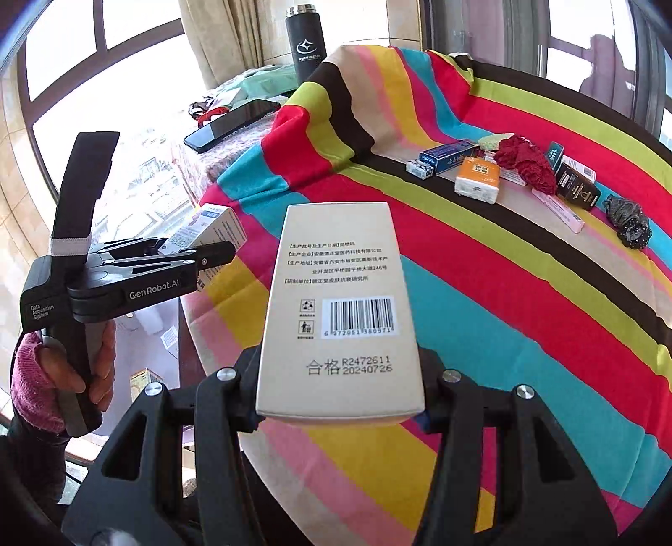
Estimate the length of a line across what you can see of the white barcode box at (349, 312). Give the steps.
Physical size ≈ 4.9 cm
Edges: (266, 315), (410, 311)
Size in pixels = √((410 − 266)² + (315 − 311)²) = 144 px
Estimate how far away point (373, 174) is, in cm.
32.6
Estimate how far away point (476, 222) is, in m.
0.242
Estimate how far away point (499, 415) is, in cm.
6.0
